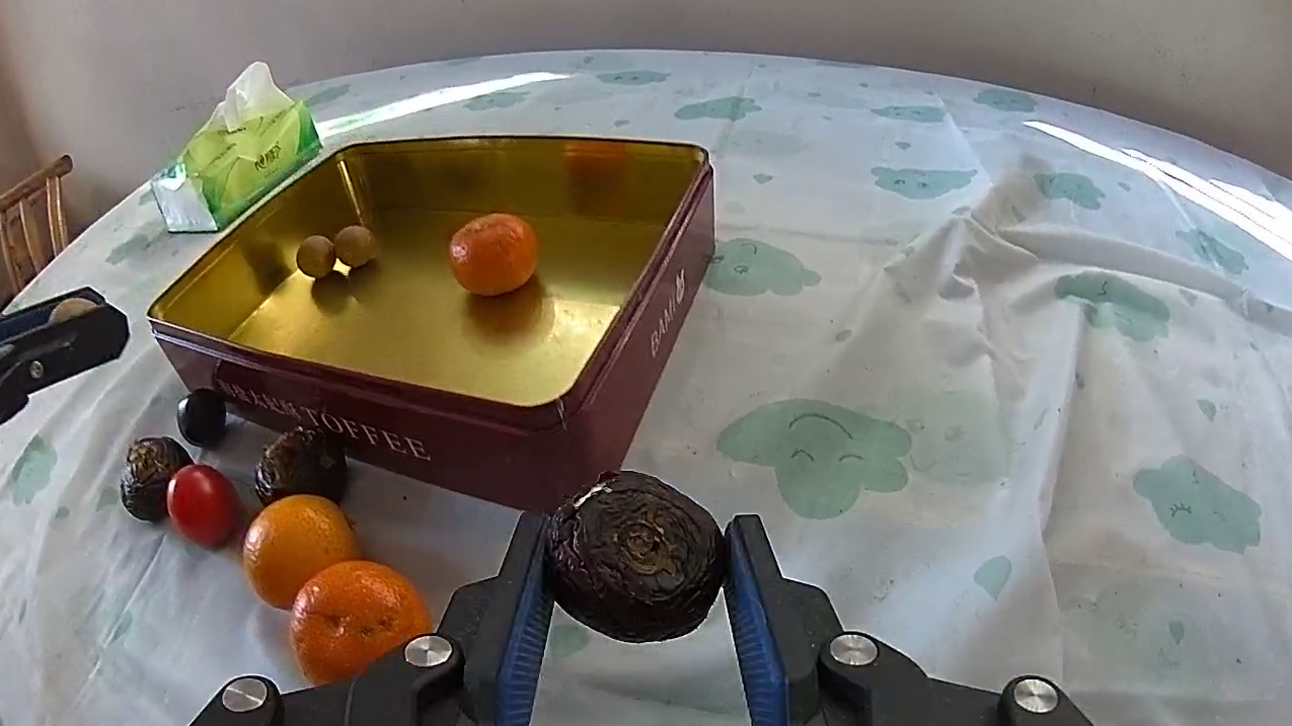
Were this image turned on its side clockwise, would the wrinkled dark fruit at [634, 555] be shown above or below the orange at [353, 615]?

Below

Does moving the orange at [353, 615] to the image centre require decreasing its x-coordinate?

No

